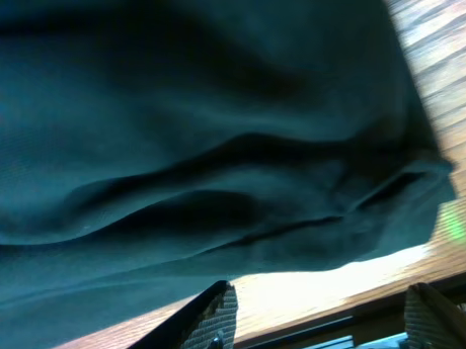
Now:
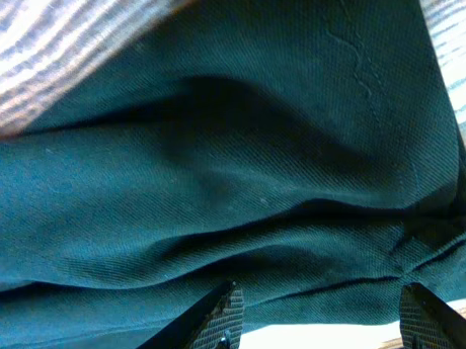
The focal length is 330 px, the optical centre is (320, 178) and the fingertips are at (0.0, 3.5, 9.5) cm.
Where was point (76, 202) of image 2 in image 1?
out of view
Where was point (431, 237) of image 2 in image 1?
[373, 170]
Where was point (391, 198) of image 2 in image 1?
[328, 129]
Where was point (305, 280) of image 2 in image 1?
[244, 227]
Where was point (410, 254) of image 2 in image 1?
[352, 191]
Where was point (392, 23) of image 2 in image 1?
out of view
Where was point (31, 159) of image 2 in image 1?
out of view
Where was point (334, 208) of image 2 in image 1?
[267, 143]
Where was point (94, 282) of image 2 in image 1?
[1, 238]
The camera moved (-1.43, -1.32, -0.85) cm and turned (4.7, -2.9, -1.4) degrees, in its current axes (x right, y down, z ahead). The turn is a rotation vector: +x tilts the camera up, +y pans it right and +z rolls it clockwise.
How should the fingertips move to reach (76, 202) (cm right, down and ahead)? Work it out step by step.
Match in image 1: out of view, so can't triangulate
Depth ≈ 10.3 cm
Right of the camera = (x - centre x) · depth / focal length = (76 - 320) · 10.3 / 330 = -7.6 cm
Down from the camera = (y - centre y) · depth / focal length = (202 - 178) · 10.3 / 330 = 0.7 cm
From the fingertips = (right, down, depth) - fingertips = (-7.6, 0.7, 10.3) - (0.0, 3.5, 9.5) = (-7.6, -2.8, 0.8) cm
Would the fingertips close on that exact spot? no
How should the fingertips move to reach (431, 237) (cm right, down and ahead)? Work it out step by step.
Match in image 1: (373, 170)
Lens distortion: small
Without the rotation = (373, 170) rotated by (-4.7, 2.9, 1.4) degrees = (390, 199)
Parallax in x = 390 - 431 = -41 px
Pixels from centre = 390 - 320 = 70 px
Depth = (focal length · move right - pixels from centre · move ahead) / parallax = (330 · (-1.43) - 70 · (-0.85)) / (-41) = (-471.9 - (-59.5)) / (-41) = -412.4 / (-41) = 10.1 cm
Right of the camera = (x - centre x) · depth / focal length = (431 - 320) · 10.1 / 330 = 3.4 cm
Down from the camera = (y - centre y) · depth / focal length = (237 - 178) · 10.1 / 330 = 1.8 cm
From the fingertips = (right, down, depth) - fingertips = (3.4, 1.8, 10.1) - (0.0, 3.5, 9.5) = (3.4, -1.7, 0.6) cm
Would the fingertips close on that exact spot? maybe
